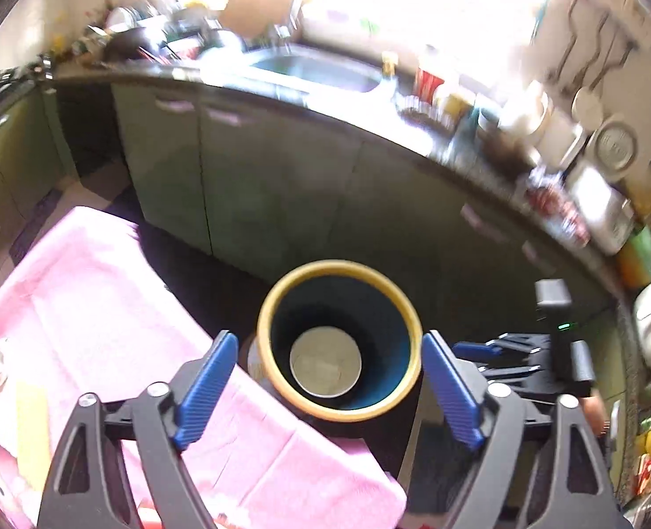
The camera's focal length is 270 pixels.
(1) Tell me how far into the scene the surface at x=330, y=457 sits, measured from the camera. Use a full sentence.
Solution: The z-distance from the camera to the surface at x=330, y=457 is 219 millimetres.
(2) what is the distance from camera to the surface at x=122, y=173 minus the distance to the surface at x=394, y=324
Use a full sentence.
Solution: In this image, the surface at x=122, y=173 is behind the surface at x=394, y=324 by roughly 726 millimetres.
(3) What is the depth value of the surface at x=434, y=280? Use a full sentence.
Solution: The surface at x=434, y=280 appears at a camera distance of 697 millimetres.
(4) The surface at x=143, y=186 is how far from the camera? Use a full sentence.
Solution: The estimated depth of the surface at x=143, y=186 from the camera is 836 millimetres.
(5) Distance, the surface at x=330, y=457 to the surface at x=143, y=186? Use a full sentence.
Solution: The surface at x=330, y=457 and the surface at x=143, y=186 sit about 1049 millimetres from each other.
